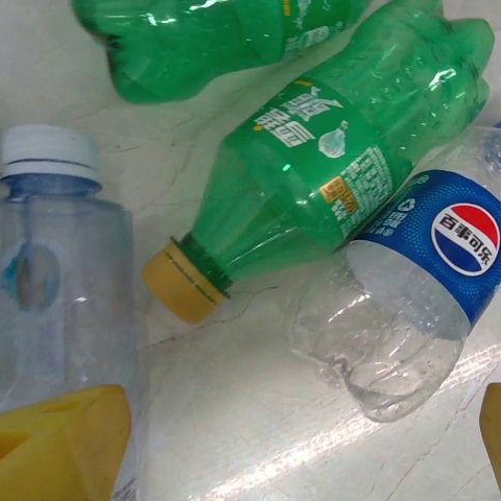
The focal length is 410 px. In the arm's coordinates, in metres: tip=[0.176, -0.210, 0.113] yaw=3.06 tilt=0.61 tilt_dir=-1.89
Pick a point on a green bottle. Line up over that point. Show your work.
Green bottle: pixel (303, 172)
Going straight down, the gripper lands at: (268, 357)
Gap right in the image ≈ 0.006 m
Gap up in the image ≈ 0.066 m
Image right, in the arm's axes = (cos(yaw), sin(yaw)) = (cos(3.06), sin(3.06)) = (-0.997, 0.082)
Image up, in the arm's axes = (-sin(yaw), cos(yaw)) = (-0.082, -0.997)
Move = gap right × image right + gap up × image up = 0.006 × (-0.997, 0.082) + 0.066 × (-0.082, -0.997) = (-0.011, -0.065) m
Target = tip + move = (0.176, -0.210) + (-0.011, -0.065) = (0.165, -0.275) m
Length of the move = √((-0.011)² + (-0.065)²) = 0.066 m
Lined up before the move (within 0.02 m)? 0.066 ≥ 0.02, so no
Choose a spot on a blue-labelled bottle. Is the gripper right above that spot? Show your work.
Blue-labelled bottle: pixel (386, 315)
Going straight down, the gripper lands at: (268, 357)
Gap right in the image ≈ 0.033 m
Gap up in the image ≈ 0.020 m
Image right, in the arm's axes = (cos(yaw), sin(yaw)) = (cos(3.06), sin(3.06)) = (-0.997, 0.082)
Image up, in the arm's axes = (-sin(yaw), cos(yaw)) = (-0.082, -0.997)
Move = gap right × image right + gap up × image up = 0.033 × (-0.997, 0.082) + 0.020 × (-0.082, -0.997) = (-0.035, -0.017) m
Target = tip + move = (0.176, -0.210) + (-0.035, -0.017) = (0.141, -0.227) m
Length of the move = √((-0.035)² + (-0.017)²) = 0.039 m
Lined up (within 0.02 m)? 0.039 ≥ 0.02, so no
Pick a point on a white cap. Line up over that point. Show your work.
White cap: pixel (33, 148)
Going straight down, the gripper lands at: (268, 357)
Gap right in the image ≈ -0.086 m
Gap up in the image ≈ 0.077 m
Image right, in the arm's axes = (cos(yaw), sin(yaw)) = (cos(3.06), sin(3.06)) = (-0.997, 0.082)
Image up, in the arm's axes = (-sin(yaw), cos(yaw)) = (-0.082, -0.997)
Move = gap right × image right + gap up × image up = -0.086 × (-0.997, 0.082) + 0.077 × (-0.082, -0.997) = (0.079, -0.084) m
Target = tip + move = (0.176, -0.210) + (0.079, -0.084) = (0.255, -0.294) m
Length of the move = √(0.079² + (-0.084)²) = 0.115 m
Lined up before the move (within 0.02 m)? 0.115 ≥ 0.02, so no
